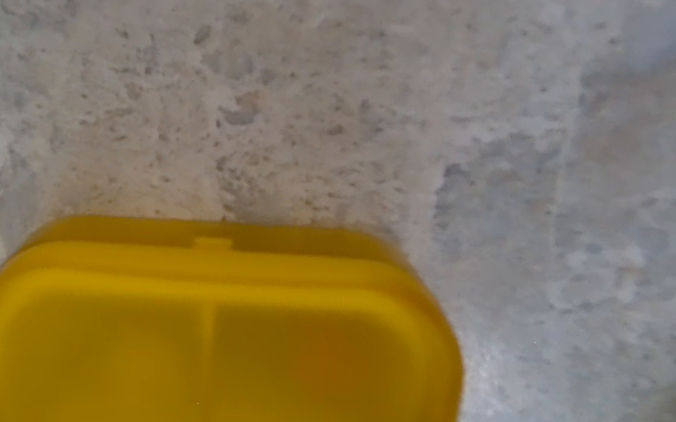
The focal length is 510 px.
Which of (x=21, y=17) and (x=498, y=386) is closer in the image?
(x=21, y=17)

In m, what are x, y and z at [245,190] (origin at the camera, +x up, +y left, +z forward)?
(0.003, 0.015, 0.079)

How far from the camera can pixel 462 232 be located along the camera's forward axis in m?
0.09

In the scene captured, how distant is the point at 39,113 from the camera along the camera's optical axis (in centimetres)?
6.8

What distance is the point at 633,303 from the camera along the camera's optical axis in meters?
0.10

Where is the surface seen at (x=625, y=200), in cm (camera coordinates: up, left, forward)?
(0.2, -4.1, 9.0)

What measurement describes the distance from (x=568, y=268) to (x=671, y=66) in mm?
31

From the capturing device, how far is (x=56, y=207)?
0.07 m

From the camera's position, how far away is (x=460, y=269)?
0.297ft

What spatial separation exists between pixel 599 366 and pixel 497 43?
0.06 metres

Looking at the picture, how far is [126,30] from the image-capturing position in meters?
0.07

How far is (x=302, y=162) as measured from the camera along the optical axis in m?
0.08

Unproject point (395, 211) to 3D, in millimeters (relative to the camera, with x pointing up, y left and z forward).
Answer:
(0, -8, 85)

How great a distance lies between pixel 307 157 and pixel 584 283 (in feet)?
0.16

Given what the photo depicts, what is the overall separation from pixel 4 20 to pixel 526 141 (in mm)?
79

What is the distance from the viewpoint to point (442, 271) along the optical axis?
90 millimetres

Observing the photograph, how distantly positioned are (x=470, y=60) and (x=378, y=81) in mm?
13

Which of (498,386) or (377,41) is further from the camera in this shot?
(498,386)

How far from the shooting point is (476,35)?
0.08 m
